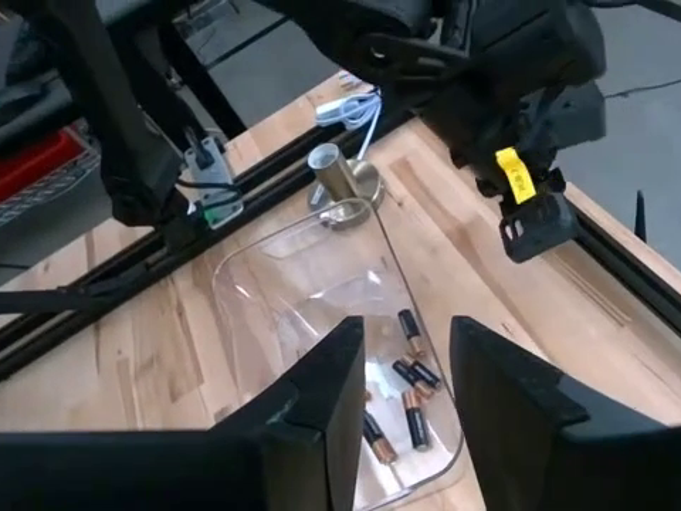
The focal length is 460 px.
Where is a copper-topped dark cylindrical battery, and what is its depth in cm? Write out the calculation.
Position in the image: (410, 398)
Edge pixels: (409, 390), (423, 451)
Span in the image = √((423 − 409)² + (451 − 390)²) = 63 px
Physical span ≈ 5.4 cm
Depth = focal length × physical span ÷ span in the image = 460 × 5.4 ÷ 63 = 39.4 cm
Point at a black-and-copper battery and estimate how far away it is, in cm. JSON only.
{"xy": [407, 320], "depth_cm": 46.6}
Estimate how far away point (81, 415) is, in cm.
53.6
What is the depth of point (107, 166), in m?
0.470
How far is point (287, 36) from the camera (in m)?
2.489
